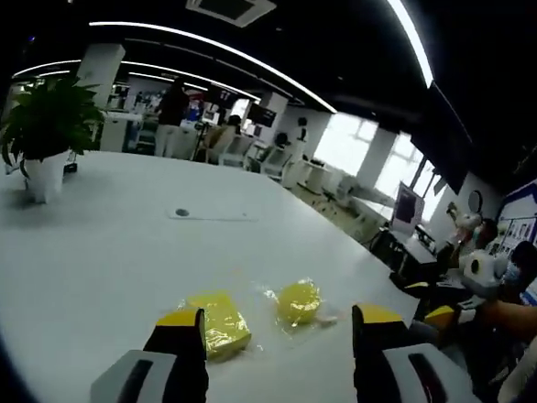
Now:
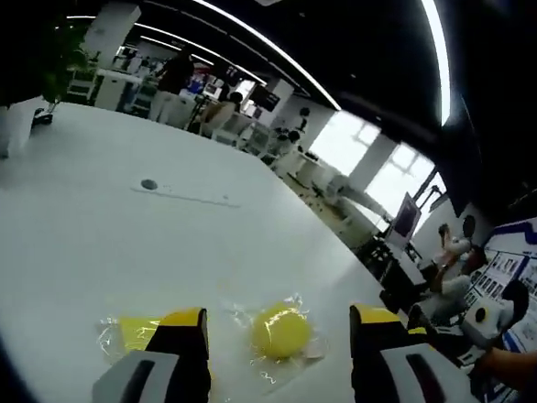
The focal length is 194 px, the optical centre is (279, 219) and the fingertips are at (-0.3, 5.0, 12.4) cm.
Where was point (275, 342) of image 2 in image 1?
[295, 311]
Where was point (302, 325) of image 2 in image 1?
[316, 299]
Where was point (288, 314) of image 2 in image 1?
[302, 290]
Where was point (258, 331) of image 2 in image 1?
[282, 303]
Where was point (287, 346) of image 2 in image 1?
[304, 314]
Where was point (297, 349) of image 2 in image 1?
[312, 316]
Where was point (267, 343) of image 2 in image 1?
[288, 312]
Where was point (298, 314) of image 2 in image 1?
[311, 291]
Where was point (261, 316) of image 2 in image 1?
[283, 294]
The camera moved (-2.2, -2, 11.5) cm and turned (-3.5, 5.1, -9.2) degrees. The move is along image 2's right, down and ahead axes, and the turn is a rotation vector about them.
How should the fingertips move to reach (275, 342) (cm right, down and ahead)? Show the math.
Match in image 1: (295, 311)
Lens distortion: too large to triangulate
Depth ≈ 20.8 cm
Right of the camera ≈ -0.5 cm
Down from the camera ≈ 15.4 cm
Offset = (right, down, depth) - fingertips = (-0.5, 15.4, 20.8) - (-0.3, 5.0, 12.4) = (-0.2, 10.4, 8.4) cm
Between the fingers? no
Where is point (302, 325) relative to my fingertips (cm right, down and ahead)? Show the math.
Match in image 1: (316, 299)
Lens distortion: too large to triangulate
Depth ≈ 25.0 cm
Right of the camera ≈ 3.4 cm
Down from the camera ≈ 15.5 cm
Offset = (right, down, depth) - fingertips = (3.4, 15.5, 25.0) - (-0.3, 5.0, 12.4) = (3.7, 10.5, 12.6) cm
Between the fingers? no
